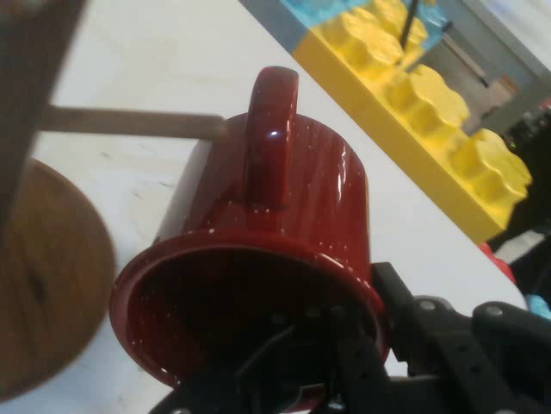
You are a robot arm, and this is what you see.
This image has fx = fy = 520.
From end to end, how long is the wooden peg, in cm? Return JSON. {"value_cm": 6.1}
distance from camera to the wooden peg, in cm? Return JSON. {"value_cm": 19.1}
